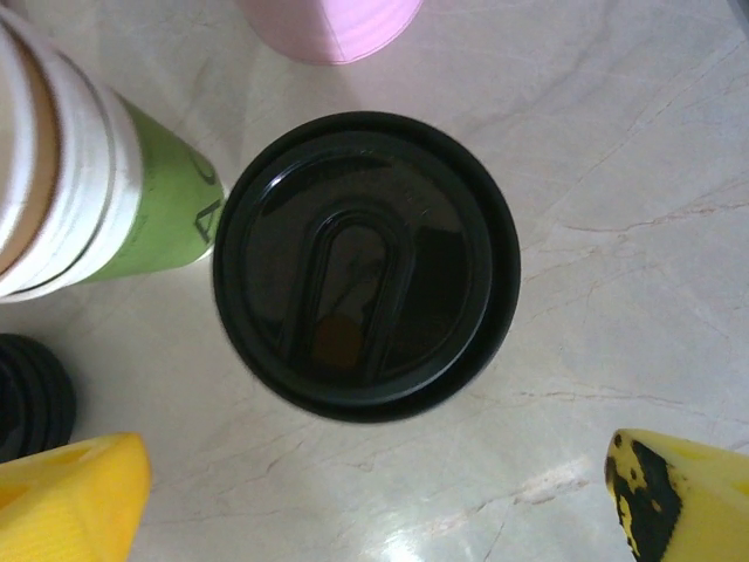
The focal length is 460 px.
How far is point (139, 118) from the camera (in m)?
0.168
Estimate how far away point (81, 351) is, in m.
0.266
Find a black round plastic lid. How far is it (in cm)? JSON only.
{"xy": [318, 301], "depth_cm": 12.5}
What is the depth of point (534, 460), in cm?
23.3
